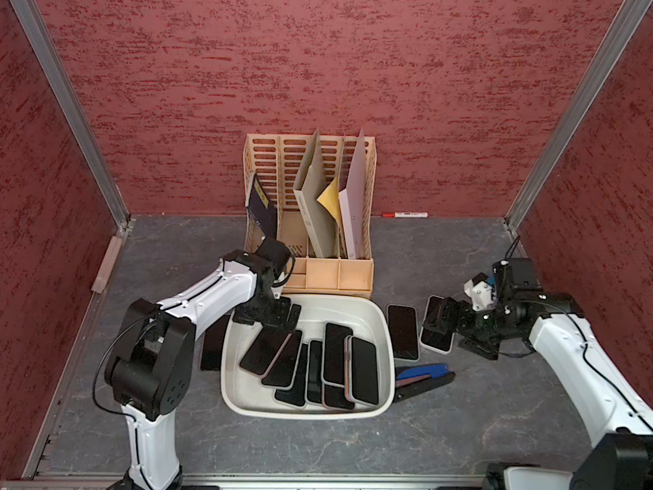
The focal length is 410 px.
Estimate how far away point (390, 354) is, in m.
0.874
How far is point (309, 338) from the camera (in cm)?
97.3
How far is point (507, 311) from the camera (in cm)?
61.1
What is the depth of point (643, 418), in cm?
43.5
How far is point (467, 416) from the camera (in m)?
0.877
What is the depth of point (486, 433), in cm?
84.9
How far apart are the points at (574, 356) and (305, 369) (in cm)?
53.0
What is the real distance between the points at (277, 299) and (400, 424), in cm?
36.8
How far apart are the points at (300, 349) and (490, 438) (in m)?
0.433
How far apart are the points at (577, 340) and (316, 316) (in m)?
0.581
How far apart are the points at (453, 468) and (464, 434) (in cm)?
7.4
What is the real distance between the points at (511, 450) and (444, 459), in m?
0.143
